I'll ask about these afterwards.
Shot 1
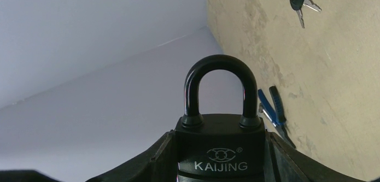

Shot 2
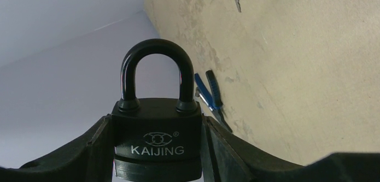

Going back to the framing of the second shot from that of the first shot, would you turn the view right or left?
right
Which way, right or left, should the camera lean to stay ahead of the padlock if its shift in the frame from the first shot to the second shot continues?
left
